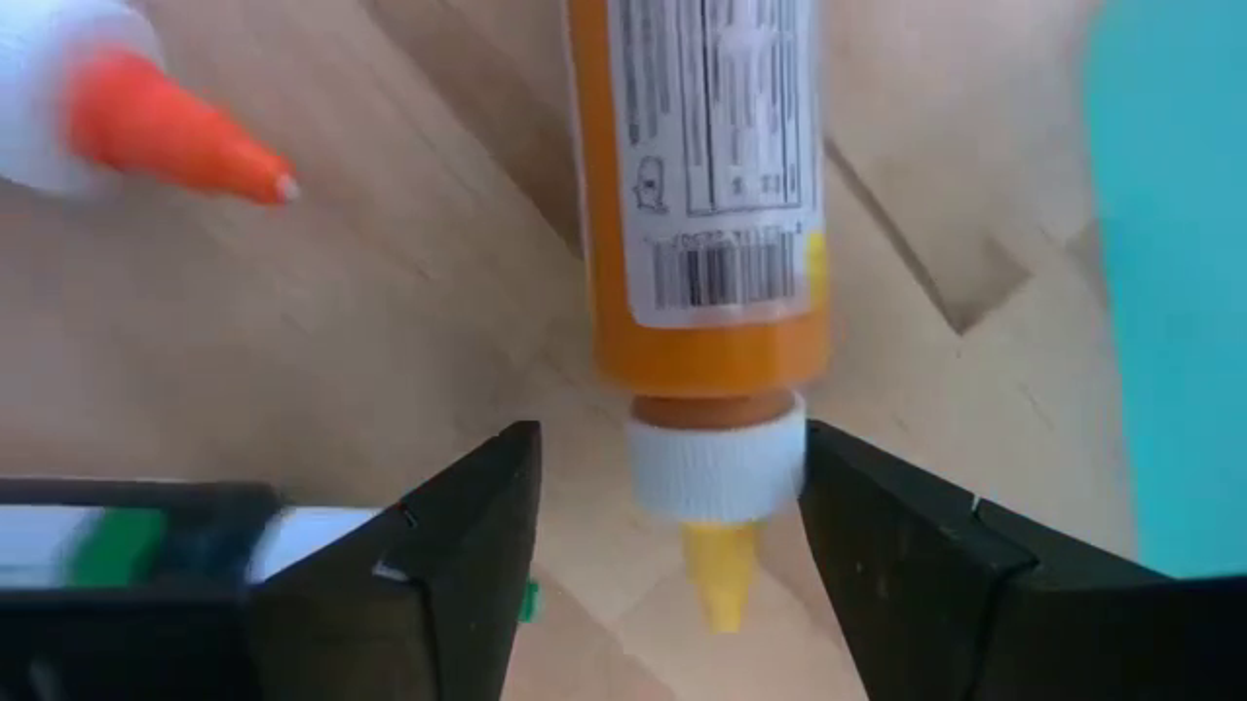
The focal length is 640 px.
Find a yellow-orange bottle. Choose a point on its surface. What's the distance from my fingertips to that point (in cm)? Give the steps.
Where the fingertips would meet: pixel (681, 456), depth ≈ 10.9 cm
Yellow-orange bottle: pixel (698, 139), depth ≈ 7.5 cm
Forward = object depth - fingertip depth = 7.5 - 10.9 = -3.4 cm
Right of the fingertips ≈ -0.1 cm
Down from the fingertips ≈ -4.3 cm
Straight-line distance = sqrt(forward^2 + right^2 + down^2) = sqrt((-3.4)^2 + (-0.1)^2 + (-4.3)^2) = 5.5 cm
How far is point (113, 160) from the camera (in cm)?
8.3
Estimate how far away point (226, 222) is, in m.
0.103
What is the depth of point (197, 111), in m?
0.082
